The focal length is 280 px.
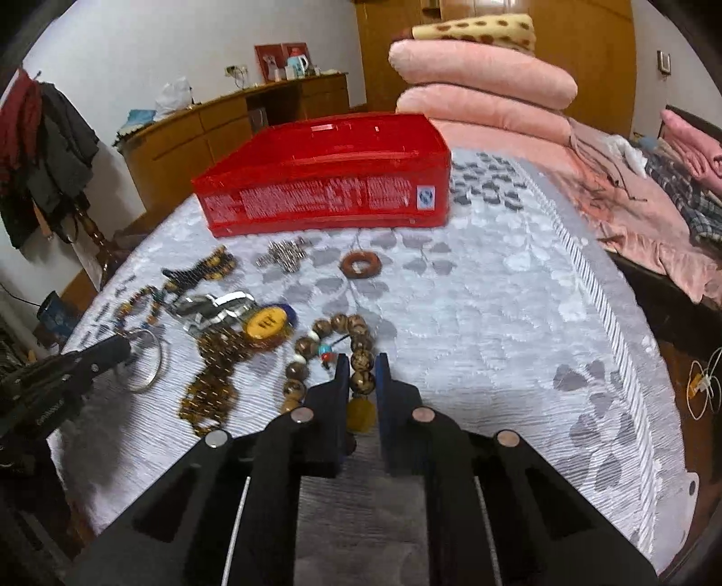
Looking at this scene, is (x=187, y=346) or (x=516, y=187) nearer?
(x=187, y=346)

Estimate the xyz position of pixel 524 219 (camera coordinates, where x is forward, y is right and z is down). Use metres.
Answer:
(0.237, 0.162, -0.077)

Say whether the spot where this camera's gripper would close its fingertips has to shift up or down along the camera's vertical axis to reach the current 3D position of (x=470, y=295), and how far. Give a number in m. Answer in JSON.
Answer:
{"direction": "up", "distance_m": 0.037}

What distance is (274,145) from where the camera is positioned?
38.3 centimetres

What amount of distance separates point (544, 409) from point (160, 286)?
1.035 ft

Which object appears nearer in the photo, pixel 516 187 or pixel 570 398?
pixel 570 398

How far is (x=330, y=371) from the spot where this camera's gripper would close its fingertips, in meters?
0.024

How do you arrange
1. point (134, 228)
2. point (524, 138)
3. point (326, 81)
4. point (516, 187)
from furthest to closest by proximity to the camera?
point (326, 81)
point (134, 228)
point (524, 138)
point (516, 187)

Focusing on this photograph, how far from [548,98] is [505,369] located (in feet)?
3.067

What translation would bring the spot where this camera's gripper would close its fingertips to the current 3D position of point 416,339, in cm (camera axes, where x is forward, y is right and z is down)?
(2.8, 3.0, -1.1)

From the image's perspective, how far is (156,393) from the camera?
139mm

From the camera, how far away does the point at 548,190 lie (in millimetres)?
282

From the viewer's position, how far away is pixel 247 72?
1.637 m

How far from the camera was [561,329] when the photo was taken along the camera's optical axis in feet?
0.479

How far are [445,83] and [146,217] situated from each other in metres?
1.921

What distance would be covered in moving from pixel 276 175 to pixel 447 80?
2.781 feet

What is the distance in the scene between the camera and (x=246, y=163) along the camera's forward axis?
317 millimetres

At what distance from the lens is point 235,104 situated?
52.33 inches

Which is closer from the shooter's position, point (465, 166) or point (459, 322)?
point (459, 322)

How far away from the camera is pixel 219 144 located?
1366 mm

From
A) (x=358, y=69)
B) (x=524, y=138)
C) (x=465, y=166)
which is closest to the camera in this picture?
(x=465, y=166)

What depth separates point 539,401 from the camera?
11.7cm

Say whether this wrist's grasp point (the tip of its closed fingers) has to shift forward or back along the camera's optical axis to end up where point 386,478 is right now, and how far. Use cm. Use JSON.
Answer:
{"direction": "back", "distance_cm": 2.6}

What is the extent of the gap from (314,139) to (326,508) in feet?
1.468

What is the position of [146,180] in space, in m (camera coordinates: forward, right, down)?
(1.158, -1.267, -0.682)

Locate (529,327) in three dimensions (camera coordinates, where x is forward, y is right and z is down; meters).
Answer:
(0.151, 0.105, 0.020)

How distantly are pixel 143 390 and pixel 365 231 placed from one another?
22.2 centimetres
